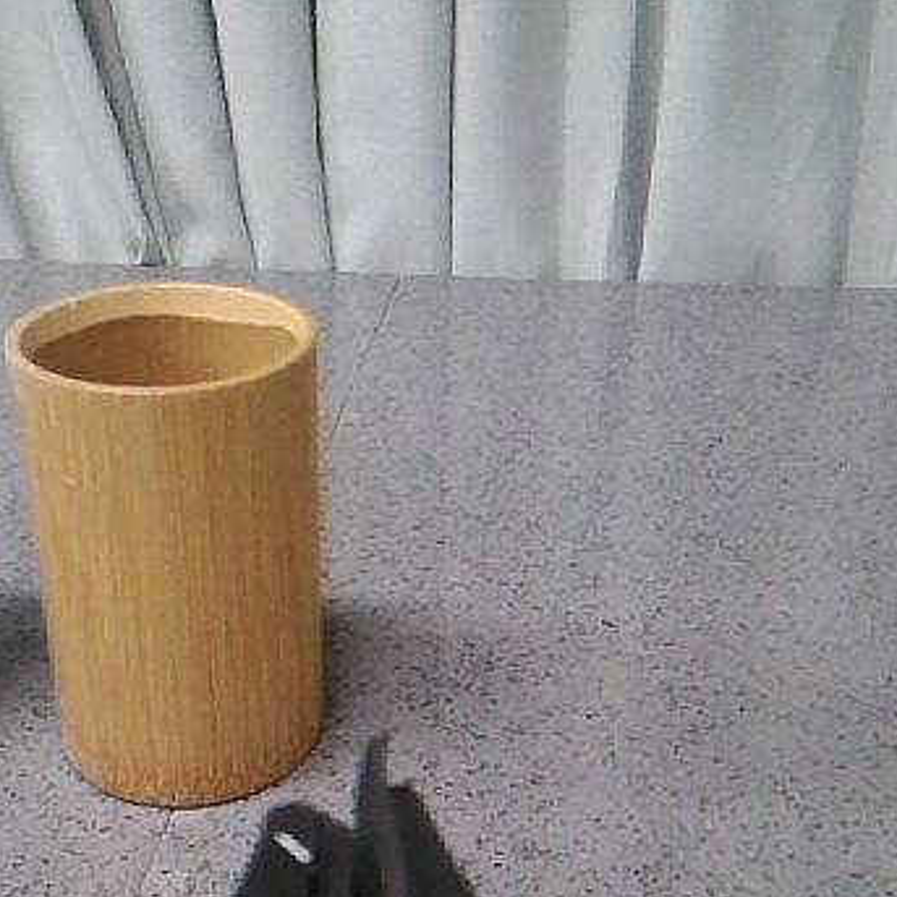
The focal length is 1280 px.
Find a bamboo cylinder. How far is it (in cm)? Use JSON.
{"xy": [166, 398], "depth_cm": 30.8}
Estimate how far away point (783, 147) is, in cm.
70.3
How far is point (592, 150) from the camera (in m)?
0.728
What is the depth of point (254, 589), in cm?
34.2
